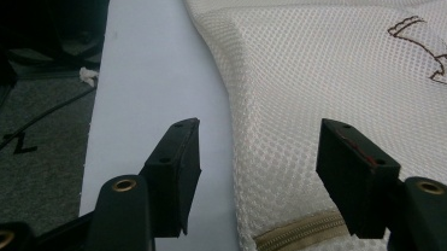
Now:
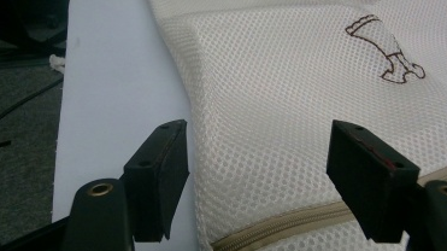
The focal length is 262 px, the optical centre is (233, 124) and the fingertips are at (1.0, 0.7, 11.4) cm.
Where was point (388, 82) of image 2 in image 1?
[438, 83]
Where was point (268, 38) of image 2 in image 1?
[308, 34]
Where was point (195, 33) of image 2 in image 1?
[235, 25]
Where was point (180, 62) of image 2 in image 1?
[218, 53]
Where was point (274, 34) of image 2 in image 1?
[314, 31]
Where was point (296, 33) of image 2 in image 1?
[337, 31]
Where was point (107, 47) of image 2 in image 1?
[144, 41]
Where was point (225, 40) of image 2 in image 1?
[265, 34]
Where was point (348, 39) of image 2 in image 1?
[391, 40]
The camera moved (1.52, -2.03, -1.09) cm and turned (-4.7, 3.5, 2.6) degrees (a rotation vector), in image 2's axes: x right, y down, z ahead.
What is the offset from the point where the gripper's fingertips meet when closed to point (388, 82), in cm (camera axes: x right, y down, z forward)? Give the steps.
Match in image 1: (438, 83)
Lens distortion: small
Without the rotation = (438, 83) rotated by (4.7, -3.5, -2.6) degrees = (414, 54)
Parallax in y = 54 - 82 = -28 px
Pixels from centre = 54 - 124 = -70 px
Depth = (focal length * move down - pixels from centre * move ahead) / parallax = (262 * (-2.03) - (-70) * (-1.09)) / (-28) = (-531.86 - 76.3) / (-28) = -608.16 / (-28) = 21.7 cm
Right of the camera = (x - centre x) * depth / focal length = (388 - 233) * 21.7 / 262 = 12.8 cm
Down from the camera = (y - centre y) * depth / focal length = (82 - 124) * 21.7 / 262 = -3.5 cm
Offset = (right, down, depth) - fingertips = (12.8, -3.5, 21.7) - (1.0, 0.7, 11.4) = (11.8, -4.2, 10.3) cm
Between the fingers? no
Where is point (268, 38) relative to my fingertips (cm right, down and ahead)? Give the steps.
Match in image 1: (308, 34)
Lens distortion: small
Without the rotation = (308, 34) rotated by (4.7, -3.5, -2.6) degrees = (288, 8)
Parallax in y = 8 - 38 = -30 px
Pixels from centre = 8 - 124 = -116 px
Depth = (focal length * move down - pixels from centre * move ahead) / parallax = (262 * (-2.03) - (-116) * (-1.09)) / (-30) = (-531.86 - 126.44) / (-30) = -658.3 / (-30) = 21.9 cm
Right of the camera = (x - centre x) * depth / focal length = (268 - 233) * 21.9 / 262 = 2.9 cm
Down from the camera = (y - centre y) * depth / focal length = (38 - 124) * 21.9 / 262 = -7.2 cm
Offset = (right, down, depth) - fingertips = (2.9, -7.2, 21.9) - (1.0, 0.7, 11.4) = (1.9, -7.9, 10.5) cm
Between the fingers? no
